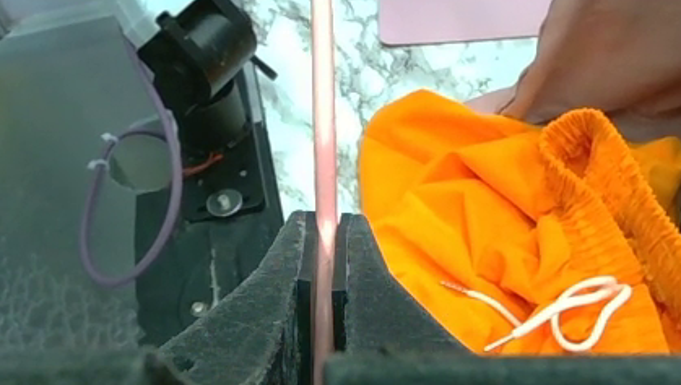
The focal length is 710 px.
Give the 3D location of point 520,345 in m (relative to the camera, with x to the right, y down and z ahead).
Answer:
(0.106, 0.089, 0.420)

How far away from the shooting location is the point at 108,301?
562 millimetres

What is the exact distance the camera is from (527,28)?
71.9cm

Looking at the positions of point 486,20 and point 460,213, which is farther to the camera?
point 486,20

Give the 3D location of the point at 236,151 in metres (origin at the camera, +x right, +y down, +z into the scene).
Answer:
(-0.094, -0.038, 0.644)

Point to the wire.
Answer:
(322, 67)

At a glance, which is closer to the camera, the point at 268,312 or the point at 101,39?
the point at 268,312

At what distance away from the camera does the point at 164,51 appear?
1.797 feet

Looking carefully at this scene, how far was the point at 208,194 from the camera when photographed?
61.6cm

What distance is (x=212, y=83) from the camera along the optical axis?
55.5 cm

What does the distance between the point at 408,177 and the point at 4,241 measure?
351 mm

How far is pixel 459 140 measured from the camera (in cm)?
57.0

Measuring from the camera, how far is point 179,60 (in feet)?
1.790

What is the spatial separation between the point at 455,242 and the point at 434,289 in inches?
1.84

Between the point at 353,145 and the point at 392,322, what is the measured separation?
1.832 ft

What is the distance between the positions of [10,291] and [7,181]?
5.14 inches

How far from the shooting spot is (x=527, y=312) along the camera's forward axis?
18.17 inches

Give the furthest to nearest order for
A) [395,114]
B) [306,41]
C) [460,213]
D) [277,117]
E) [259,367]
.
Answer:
[306,41], [277,117], [395,114], [460,213], [259,367]
